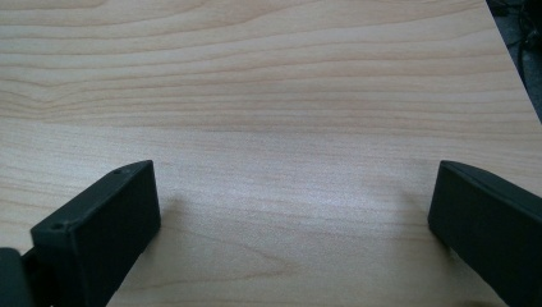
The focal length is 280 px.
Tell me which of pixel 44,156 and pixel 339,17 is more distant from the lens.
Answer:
My answer is pixel 339,17.
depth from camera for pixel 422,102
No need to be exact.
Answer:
The depth is 12cm.
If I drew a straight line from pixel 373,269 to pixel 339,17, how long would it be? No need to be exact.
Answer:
12cm or so.
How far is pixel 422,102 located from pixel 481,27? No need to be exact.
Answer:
Around 6cm.
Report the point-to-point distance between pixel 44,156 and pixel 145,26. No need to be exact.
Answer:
Roughly 8cm.
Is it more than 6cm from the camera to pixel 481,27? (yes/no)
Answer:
yes
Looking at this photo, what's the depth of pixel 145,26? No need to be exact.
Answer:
Depth: 14cm.
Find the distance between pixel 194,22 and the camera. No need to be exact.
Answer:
14cm, roughly.
